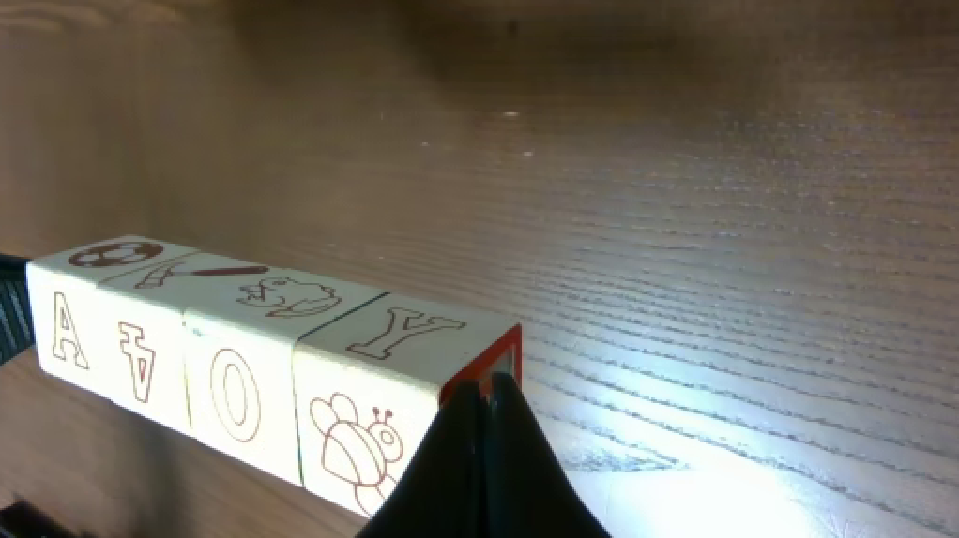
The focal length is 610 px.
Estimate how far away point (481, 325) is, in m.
0.114
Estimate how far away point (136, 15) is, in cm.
36.9
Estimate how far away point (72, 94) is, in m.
0.413
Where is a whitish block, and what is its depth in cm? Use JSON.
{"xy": [381, 364], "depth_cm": 9.8}
